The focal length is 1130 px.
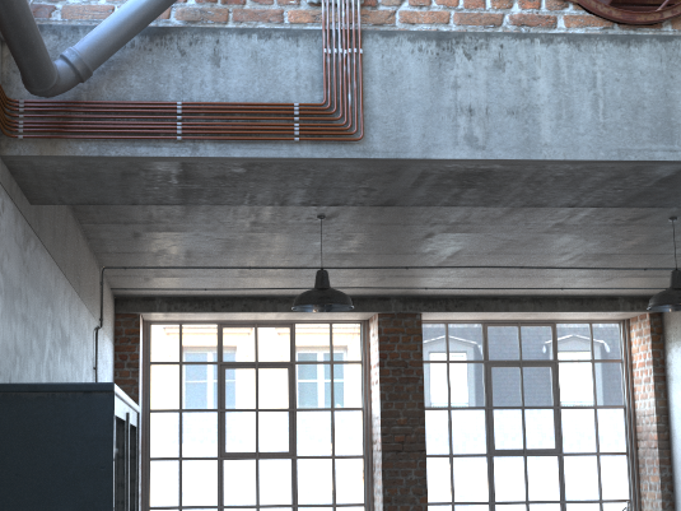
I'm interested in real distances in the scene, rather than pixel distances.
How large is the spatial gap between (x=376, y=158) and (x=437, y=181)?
62 centimetres

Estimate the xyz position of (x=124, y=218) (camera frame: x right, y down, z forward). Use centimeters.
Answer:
(-176, -30, 909)

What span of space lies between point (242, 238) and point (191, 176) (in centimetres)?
420

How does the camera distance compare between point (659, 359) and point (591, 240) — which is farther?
point (659, 359)

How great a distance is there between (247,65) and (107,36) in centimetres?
71

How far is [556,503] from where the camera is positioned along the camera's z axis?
14638mm

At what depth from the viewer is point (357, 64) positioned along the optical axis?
567cm

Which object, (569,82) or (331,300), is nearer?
(569,82)

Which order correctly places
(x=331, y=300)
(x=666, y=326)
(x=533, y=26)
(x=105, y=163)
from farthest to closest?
1. (x=666, y=326)
2. (x=331, y=300)
3. (x=533, y=26)
4. (x=105, y=163)

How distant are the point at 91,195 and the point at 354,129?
162 centimetres

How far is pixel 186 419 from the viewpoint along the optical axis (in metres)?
14.2

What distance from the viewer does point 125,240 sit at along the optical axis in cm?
1000

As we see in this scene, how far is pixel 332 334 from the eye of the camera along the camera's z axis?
14.6m

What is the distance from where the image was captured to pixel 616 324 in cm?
1517

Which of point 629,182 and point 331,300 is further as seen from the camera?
point 331,300

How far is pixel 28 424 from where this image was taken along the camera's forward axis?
4.64 metres

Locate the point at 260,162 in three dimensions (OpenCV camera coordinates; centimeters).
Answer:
(-40, -46, 561)

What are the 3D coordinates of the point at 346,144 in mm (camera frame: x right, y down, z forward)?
(30, -546, 5586)

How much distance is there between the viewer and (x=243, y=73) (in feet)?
18.3

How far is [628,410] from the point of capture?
48.9 feet

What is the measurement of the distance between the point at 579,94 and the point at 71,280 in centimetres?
447

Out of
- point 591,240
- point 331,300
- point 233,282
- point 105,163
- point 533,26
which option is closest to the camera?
point 105,163

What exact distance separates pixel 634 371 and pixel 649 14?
31.5 ft
